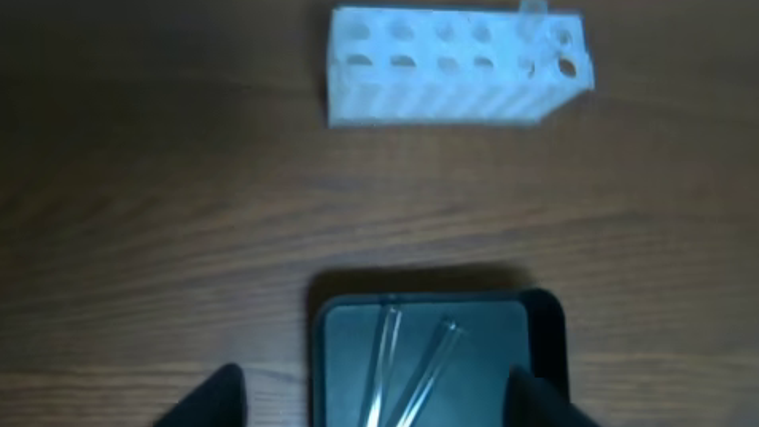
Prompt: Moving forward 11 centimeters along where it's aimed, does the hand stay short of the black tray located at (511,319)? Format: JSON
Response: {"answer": true}

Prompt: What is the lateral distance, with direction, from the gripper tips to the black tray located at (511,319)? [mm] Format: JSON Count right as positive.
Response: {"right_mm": 104}

